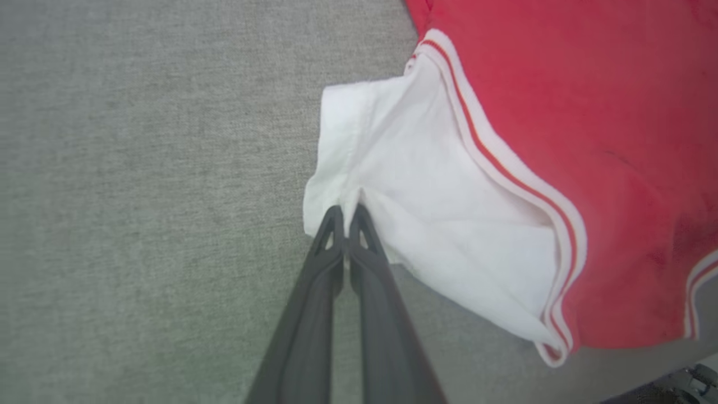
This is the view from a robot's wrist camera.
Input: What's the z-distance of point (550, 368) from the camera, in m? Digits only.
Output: 0.122
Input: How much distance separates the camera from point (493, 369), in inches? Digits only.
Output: 4.7
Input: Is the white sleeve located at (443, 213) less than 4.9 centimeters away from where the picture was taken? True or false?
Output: false
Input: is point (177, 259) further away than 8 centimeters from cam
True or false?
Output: true
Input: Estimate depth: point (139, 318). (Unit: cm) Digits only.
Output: 10.3
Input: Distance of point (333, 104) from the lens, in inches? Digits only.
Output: 4.4
